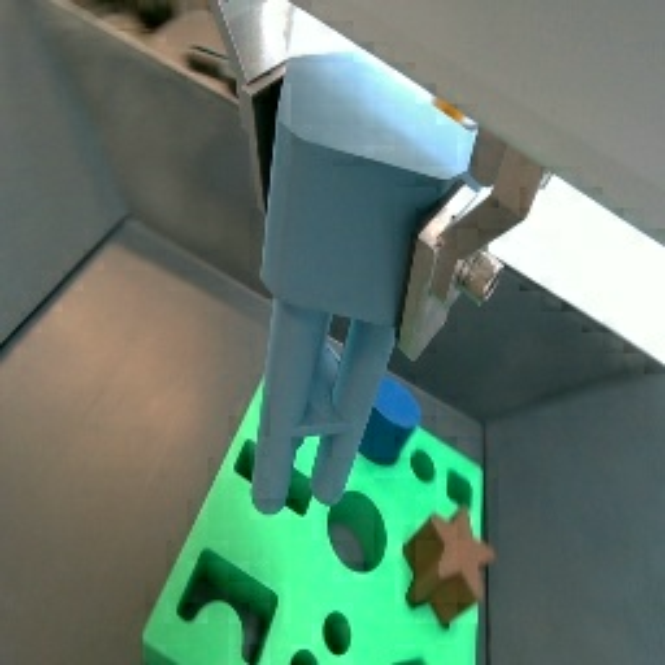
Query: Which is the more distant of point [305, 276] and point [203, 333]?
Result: point [203, 333]
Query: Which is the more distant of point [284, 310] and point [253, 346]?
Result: point [253, 346]
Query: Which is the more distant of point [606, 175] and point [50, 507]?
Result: point [50, 507]
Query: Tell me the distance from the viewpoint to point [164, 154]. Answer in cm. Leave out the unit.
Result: 47.2
